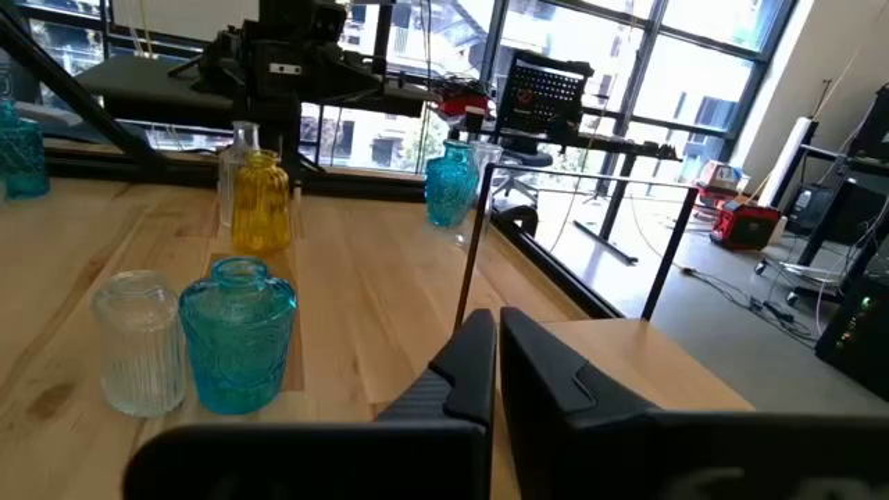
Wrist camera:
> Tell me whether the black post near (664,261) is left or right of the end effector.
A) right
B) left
A
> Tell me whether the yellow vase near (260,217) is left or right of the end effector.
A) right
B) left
B
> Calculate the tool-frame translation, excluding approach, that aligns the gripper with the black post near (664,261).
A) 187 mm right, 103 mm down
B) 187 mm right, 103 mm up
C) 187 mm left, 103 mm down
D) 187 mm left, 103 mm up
A
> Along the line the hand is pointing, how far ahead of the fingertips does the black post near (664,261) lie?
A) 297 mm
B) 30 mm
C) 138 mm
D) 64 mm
A
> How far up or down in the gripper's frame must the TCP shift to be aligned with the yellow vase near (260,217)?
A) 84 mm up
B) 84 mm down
B
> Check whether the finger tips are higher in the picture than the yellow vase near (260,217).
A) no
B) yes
A
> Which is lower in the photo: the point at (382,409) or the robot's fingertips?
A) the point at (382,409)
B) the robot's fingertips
A
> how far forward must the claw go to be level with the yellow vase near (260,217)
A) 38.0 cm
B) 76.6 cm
A
